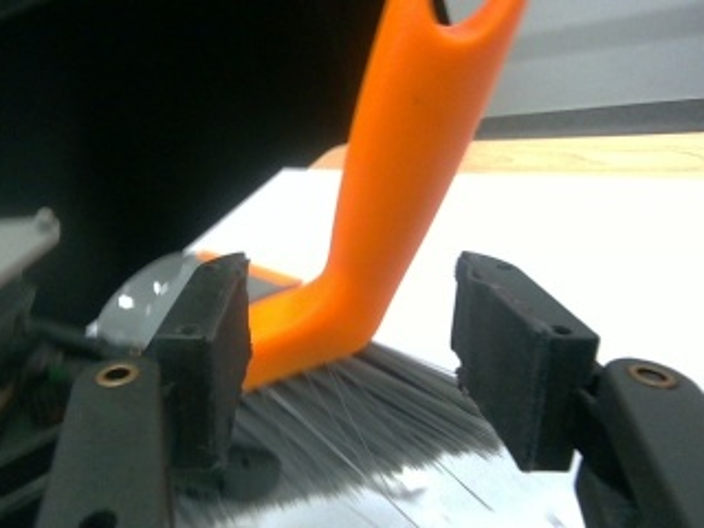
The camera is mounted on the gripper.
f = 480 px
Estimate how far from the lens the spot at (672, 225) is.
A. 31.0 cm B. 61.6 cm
A. 31.0 cm

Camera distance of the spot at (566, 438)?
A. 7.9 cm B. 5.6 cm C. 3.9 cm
A. 7.9 cm

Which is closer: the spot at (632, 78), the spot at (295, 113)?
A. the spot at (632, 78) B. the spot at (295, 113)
B. the spot at (295, 113)

